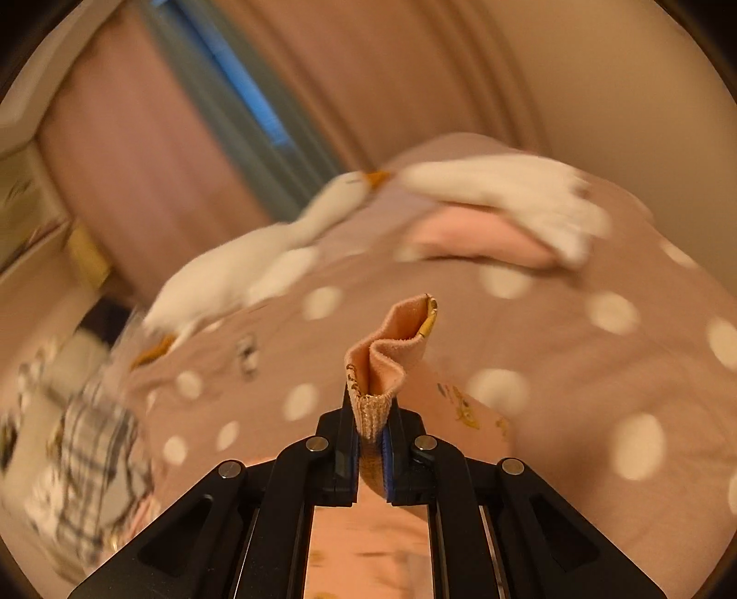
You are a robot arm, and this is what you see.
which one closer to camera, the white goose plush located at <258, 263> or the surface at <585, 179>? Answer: surface at <585, 179>
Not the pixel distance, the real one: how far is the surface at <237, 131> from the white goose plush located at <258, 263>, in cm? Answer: 71.2
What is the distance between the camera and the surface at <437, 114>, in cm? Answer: 92.7
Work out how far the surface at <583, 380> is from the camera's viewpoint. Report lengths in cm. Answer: 25.1
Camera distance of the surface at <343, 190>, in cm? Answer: 82.3
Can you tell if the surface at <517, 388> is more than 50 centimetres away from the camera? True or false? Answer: False
